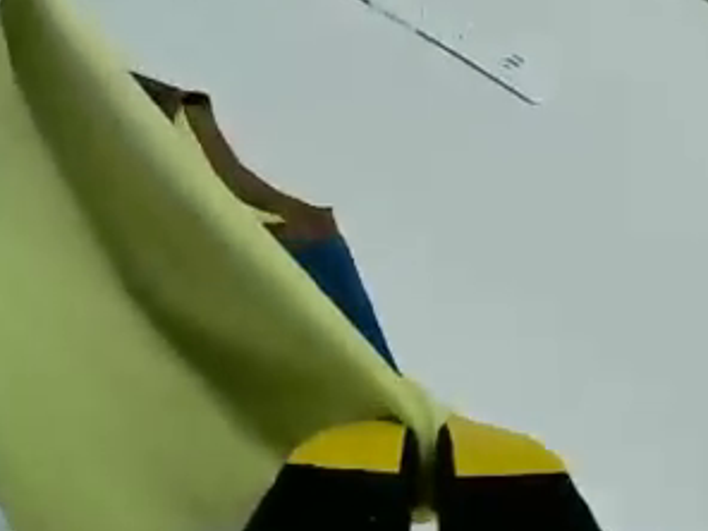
What's the depth to the yellow garment at (82, 312)? Use cm. 19.4 centimetres
How far is the surface at (678, 522) from me, looking through this camera? Use cm. 19.0 centimetres
I need to know: is the surface at (68, 414) nearer the camera than the surface at (156, 25) is? Yes
Camera-to-surface at (104, 185) range? Use cm. 19.4 centimetres
